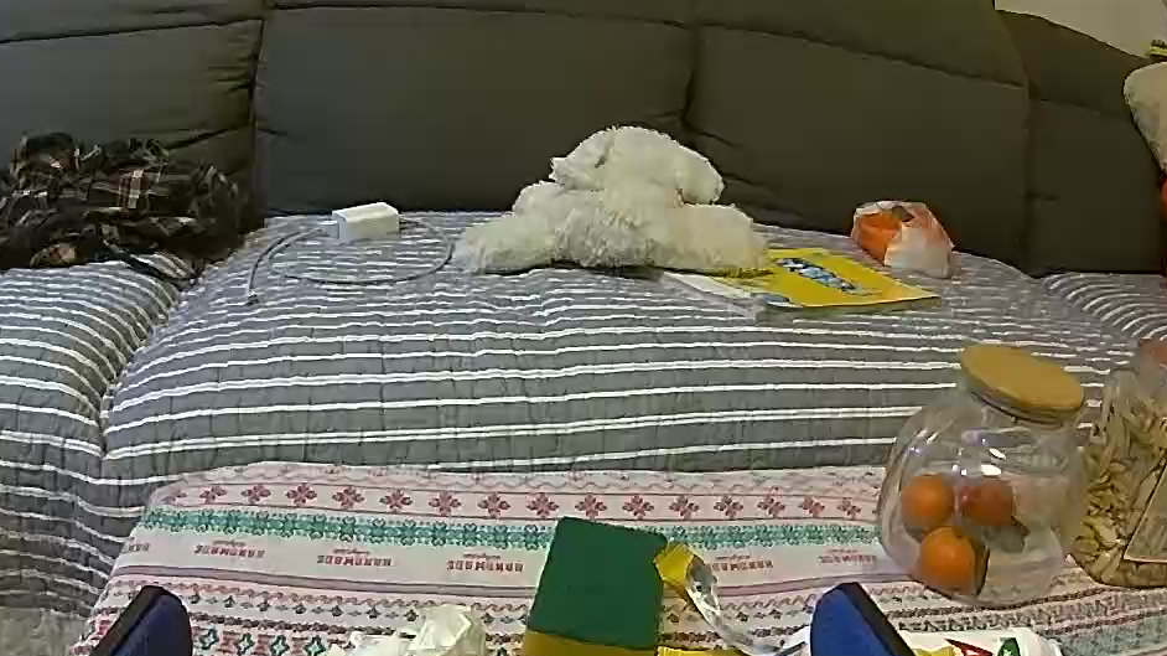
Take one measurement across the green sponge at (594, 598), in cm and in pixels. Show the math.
Real size ≈ 6.1 cm
Edges: (538, 582), (662, 619)
Size in the image = √((662 - 538)² + (619 - 582)²) = 129 px
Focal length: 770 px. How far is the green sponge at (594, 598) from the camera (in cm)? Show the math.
Depth = focal length × real size / size in the image = 770 × 6.1 / 129 = 36.4 cm
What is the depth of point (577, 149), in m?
0.846
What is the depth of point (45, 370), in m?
0.501
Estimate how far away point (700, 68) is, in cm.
95.4
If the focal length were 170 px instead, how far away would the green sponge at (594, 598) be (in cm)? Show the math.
Depth = focal length × real size / size in the image = 170 × 6.1 / 129 = 8.0 cm
